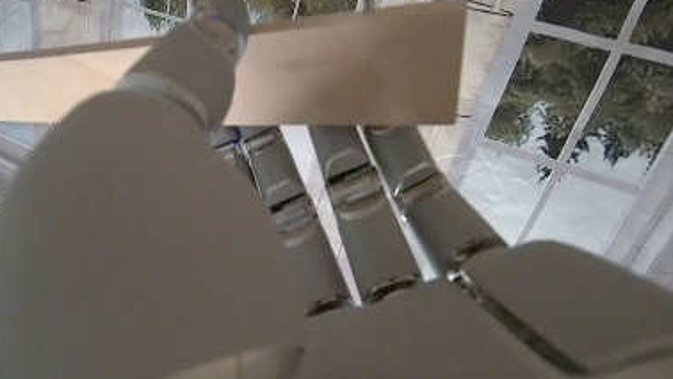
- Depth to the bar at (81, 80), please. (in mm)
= 156
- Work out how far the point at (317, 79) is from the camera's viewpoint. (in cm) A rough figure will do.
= 13
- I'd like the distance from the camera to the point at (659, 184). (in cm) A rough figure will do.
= 52
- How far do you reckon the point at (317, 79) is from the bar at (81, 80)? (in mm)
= 108
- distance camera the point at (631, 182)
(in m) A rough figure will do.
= 0.52
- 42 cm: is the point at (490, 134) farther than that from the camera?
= yes
